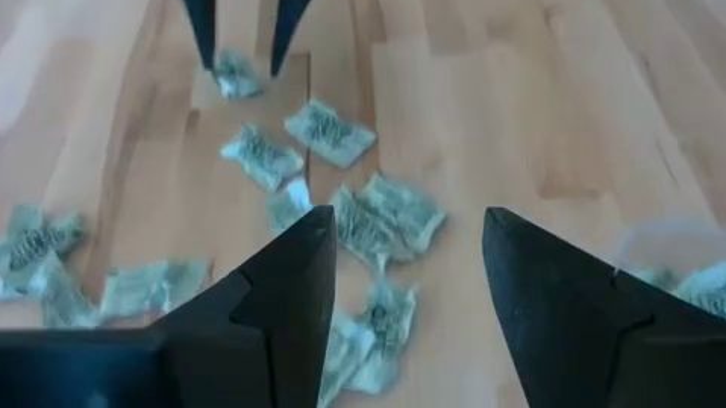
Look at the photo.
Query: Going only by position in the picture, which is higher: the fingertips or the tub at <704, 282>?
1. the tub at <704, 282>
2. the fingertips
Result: 2
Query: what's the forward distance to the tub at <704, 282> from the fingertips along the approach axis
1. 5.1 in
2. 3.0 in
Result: 2
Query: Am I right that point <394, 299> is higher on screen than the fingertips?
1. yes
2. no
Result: 2
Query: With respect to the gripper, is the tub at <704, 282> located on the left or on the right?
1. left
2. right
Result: 2
